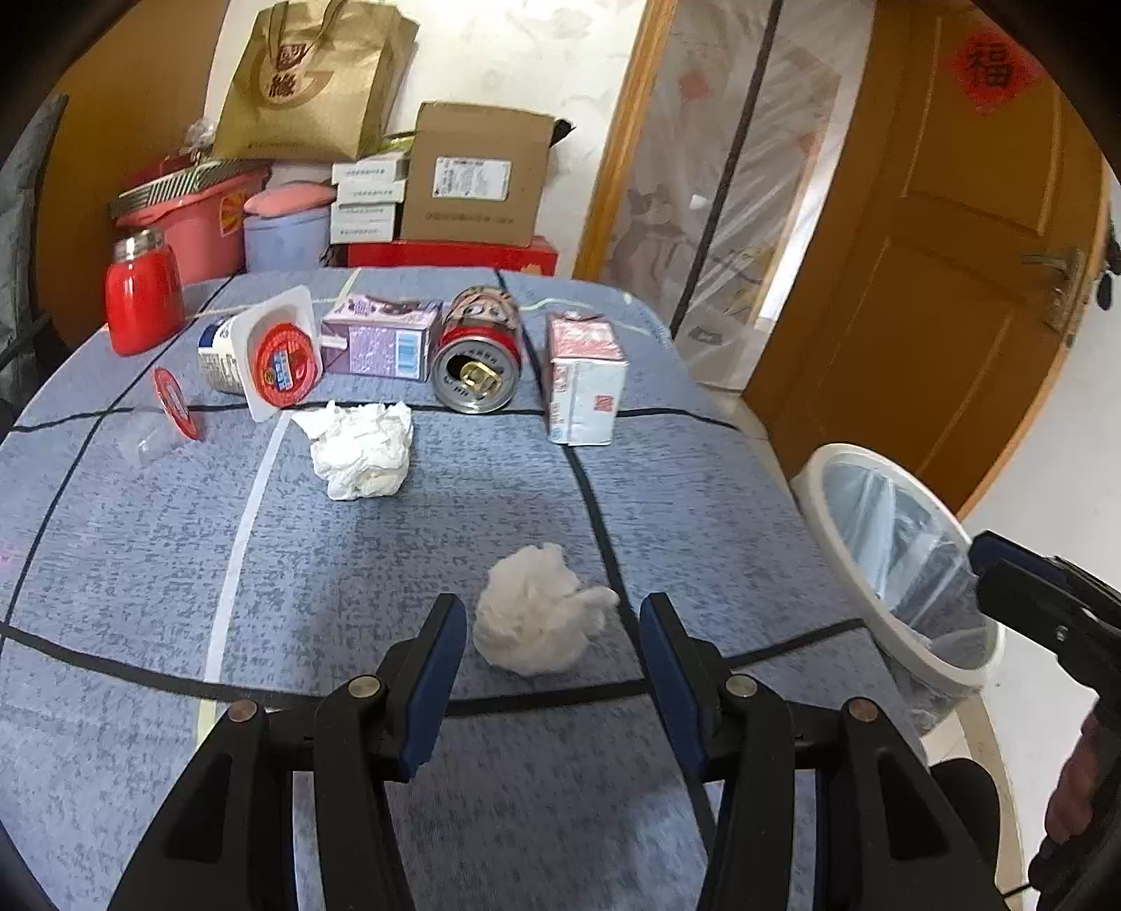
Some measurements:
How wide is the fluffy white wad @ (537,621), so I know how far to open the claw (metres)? 0.039
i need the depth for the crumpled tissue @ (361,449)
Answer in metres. 0.156
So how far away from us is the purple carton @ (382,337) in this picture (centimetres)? 22.7
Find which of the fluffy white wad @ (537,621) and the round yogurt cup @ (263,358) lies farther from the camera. round yogurt cup
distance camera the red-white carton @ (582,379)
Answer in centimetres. 20.4
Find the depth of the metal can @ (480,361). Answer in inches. 8.7
